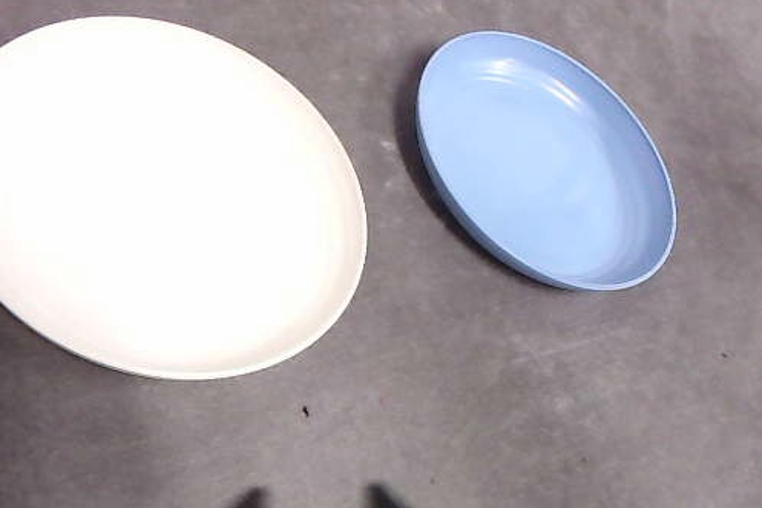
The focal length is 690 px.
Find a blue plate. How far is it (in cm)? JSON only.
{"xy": [545, 152], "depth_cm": 48.9}
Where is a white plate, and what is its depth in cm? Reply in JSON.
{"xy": [146, 191], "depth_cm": 35.3}
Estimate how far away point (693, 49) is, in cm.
64.0
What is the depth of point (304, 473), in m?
0.328
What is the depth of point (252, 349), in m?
0.328
